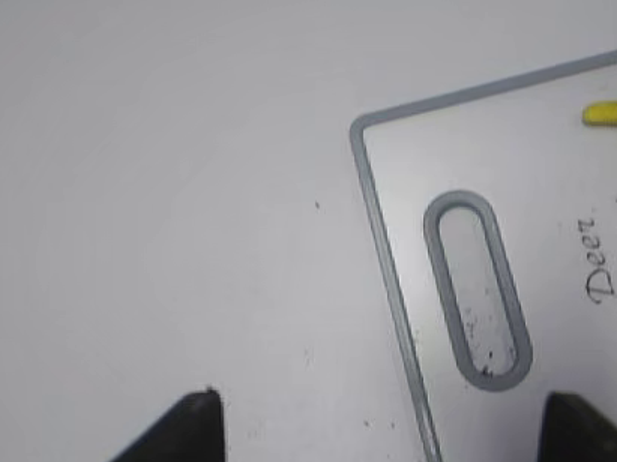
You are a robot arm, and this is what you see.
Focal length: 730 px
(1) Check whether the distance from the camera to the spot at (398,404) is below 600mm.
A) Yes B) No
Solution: A)
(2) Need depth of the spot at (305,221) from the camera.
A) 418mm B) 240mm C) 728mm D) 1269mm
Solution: A)
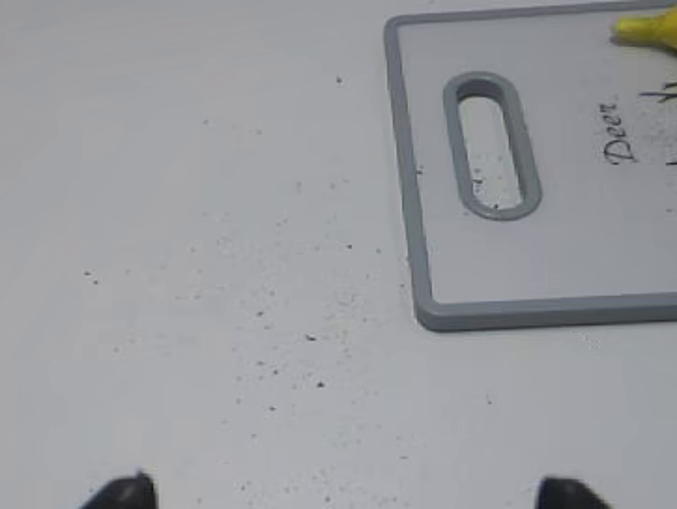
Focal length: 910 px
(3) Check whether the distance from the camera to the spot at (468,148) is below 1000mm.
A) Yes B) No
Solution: A)
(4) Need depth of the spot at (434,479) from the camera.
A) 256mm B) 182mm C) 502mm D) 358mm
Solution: D)
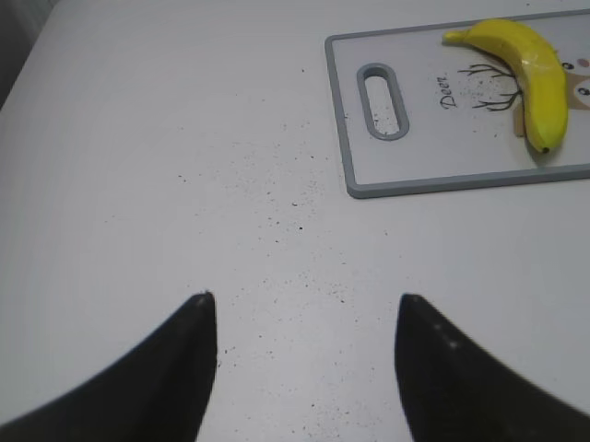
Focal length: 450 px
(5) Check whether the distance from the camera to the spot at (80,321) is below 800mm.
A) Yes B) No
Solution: A)
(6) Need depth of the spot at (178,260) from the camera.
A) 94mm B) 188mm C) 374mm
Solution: C)
